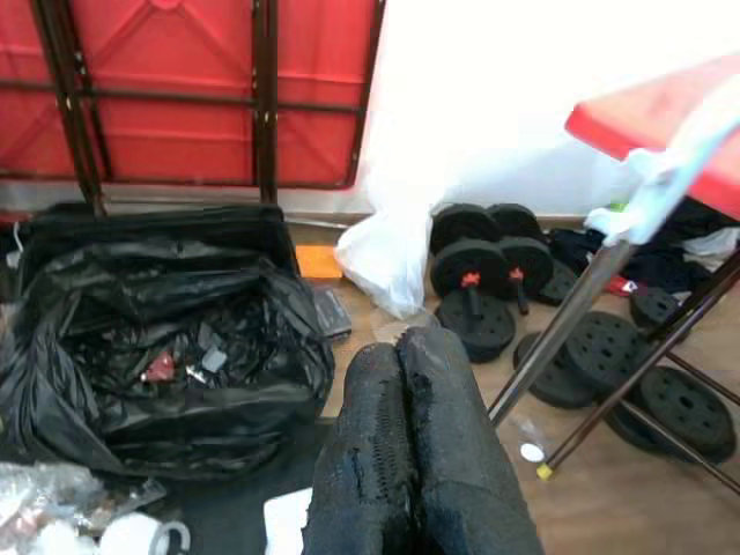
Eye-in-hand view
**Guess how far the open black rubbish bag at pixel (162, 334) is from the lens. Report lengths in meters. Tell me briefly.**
The open black rubbish bag at pixel (162, 334) sits 0.896m from the camera.

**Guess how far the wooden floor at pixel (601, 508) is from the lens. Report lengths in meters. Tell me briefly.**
The wooden floor at pixel (601, 508) sits 0.936m from the camera.

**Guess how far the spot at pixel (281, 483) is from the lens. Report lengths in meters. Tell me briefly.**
The spot at pixel (281, 483) sits 0.848m from the camera.

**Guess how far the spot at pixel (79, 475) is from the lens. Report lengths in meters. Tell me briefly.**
The spot at pixel (79, 475) sits 0.758m from the camera.

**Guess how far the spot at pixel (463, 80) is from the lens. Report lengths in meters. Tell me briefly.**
The spot at pixel (463, 80) sits 1.188m from the camera.

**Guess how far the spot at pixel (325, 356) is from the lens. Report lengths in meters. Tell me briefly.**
The spot at pixel (325, 356) sits 0.819m from the camera.

